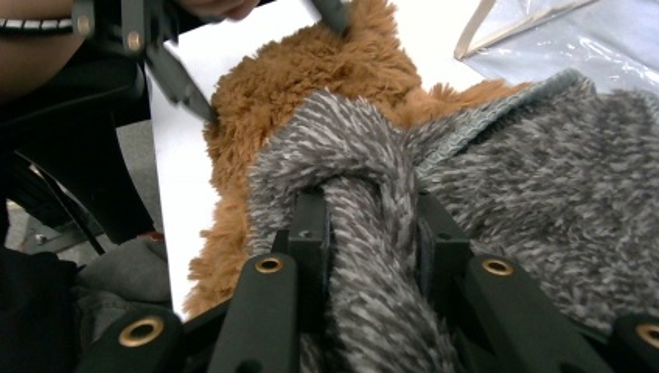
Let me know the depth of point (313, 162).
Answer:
3.7in
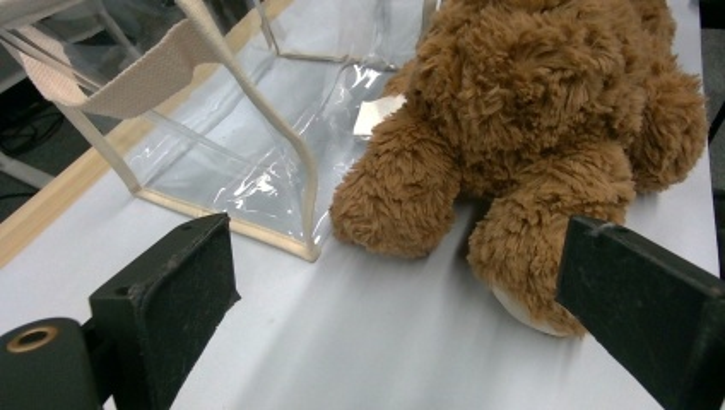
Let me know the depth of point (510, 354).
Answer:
8.6in
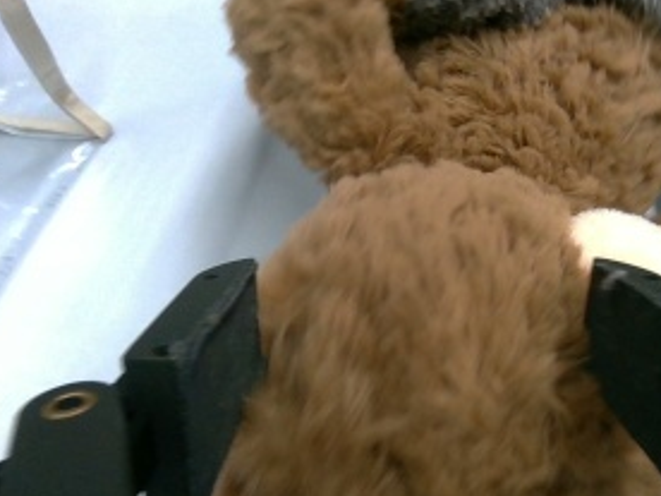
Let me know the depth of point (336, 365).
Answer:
3.6in
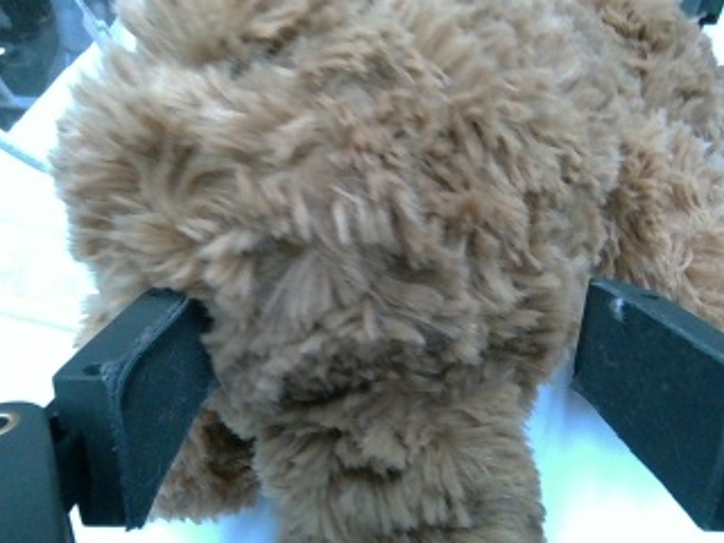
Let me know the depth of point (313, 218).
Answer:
3.1in
